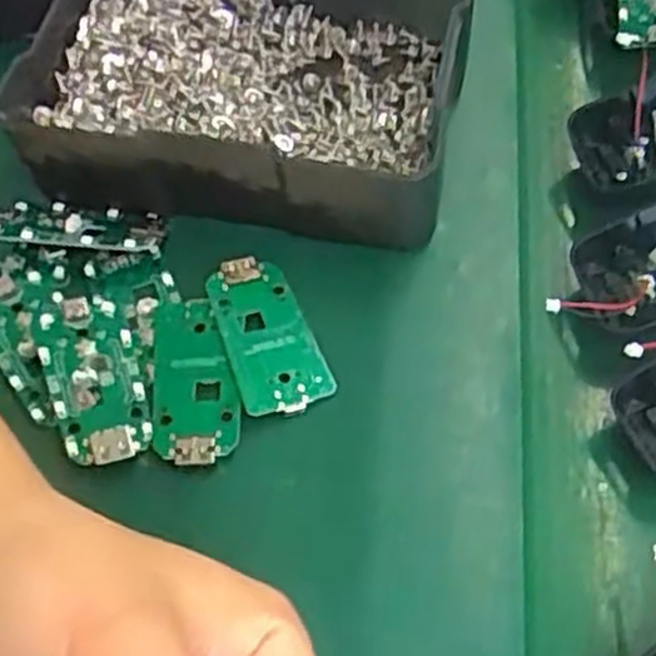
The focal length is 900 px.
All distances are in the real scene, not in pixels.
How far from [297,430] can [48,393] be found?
3.42 inches

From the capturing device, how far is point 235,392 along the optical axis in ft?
1.026

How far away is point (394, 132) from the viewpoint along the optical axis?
36.5 cm

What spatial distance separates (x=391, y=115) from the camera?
370mm

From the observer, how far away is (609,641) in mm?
282

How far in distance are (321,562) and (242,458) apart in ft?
0.145

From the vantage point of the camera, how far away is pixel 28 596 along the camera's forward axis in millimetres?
181

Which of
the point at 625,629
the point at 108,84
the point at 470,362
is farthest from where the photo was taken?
the point at 108,84

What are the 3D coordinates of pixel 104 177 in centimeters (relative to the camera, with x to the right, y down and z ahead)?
(-8.2, -5.5, 34.3)

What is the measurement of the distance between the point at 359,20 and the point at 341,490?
0.676ft

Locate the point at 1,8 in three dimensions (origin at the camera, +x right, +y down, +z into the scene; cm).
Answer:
(-13.8, -13.5, 40.1)

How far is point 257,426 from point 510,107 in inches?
7.24

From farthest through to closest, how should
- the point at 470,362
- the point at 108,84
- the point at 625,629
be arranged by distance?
the point at 108,84 > the point at 470,362 > the point at 625,629

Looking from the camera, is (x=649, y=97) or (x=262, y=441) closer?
(x=262, y=441)

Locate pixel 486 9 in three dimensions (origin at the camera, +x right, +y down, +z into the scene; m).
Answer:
(0.072, -0.144, 0.412)

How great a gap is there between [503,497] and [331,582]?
0.210 ft

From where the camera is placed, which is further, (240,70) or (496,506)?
(240,70)

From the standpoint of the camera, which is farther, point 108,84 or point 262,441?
point 108,84

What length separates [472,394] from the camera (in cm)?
31.2

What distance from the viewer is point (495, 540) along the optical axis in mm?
288

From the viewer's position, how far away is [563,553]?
0.296 m

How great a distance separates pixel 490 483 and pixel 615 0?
233mm

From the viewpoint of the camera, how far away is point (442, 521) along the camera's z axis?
0.292 meters
